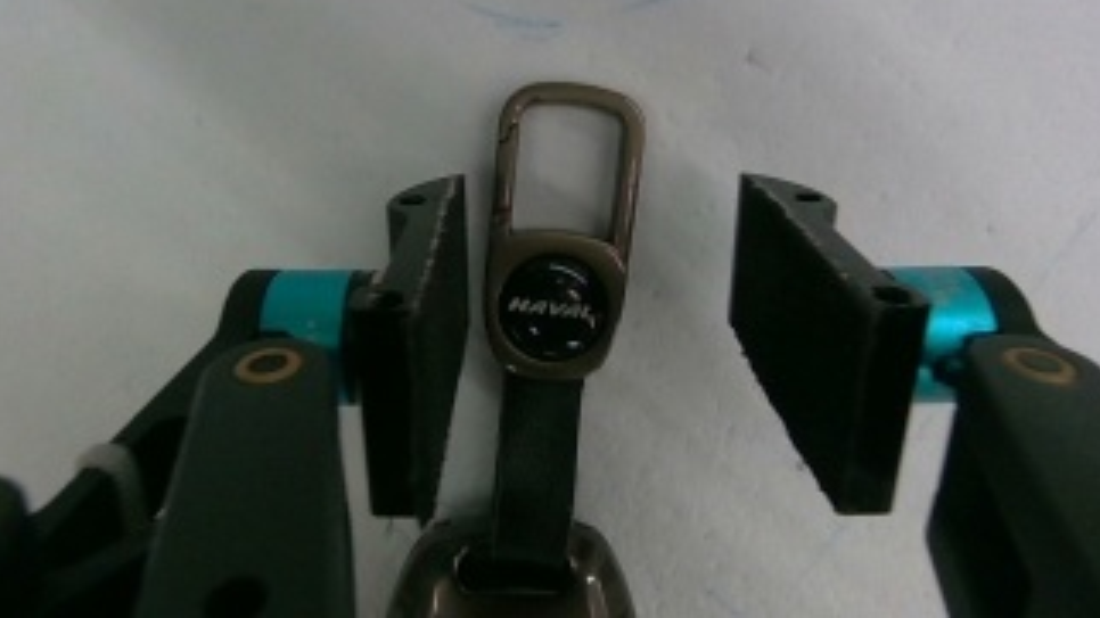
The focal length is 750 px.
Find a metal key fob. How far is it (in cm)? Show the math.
Position in the image: (555, 268)
Edges: (542, 376), (578, 88)
Size in pixels = sqrt((578 - 542)**2 + (376 - 88)**2) = 290 px
True size ~ 4.2 cm
Distance from the camera = focal length * true size / size in pixels = 750 * 4.2 / 290 = 10.9 cm
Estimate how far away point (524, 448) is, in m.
0.109
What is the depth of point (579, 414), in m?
0.110
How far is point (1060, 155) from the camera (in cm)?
11.5
